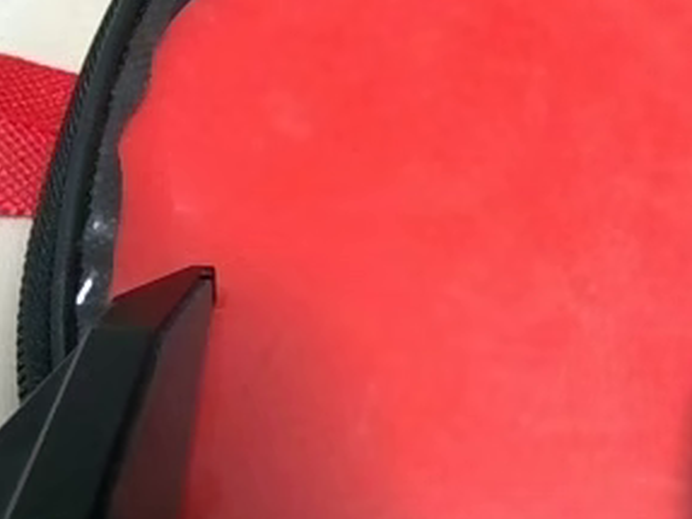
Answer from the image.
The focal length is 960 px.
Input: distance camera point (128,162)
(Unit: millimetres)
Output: About 137 mm.
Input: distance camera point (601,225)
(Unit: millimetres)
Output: About 136 mm.
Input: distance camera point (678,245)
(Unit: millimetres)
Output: About 136 mm.
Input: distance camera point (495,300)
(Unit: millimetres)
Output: About 131 mm.
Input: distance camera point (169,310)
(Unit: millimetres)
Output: About 109 mm.
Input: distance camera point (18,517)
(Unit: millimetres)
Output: About 78 mm.
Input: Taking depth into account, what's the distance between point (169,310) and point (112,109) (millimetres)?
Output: About 42 mm.
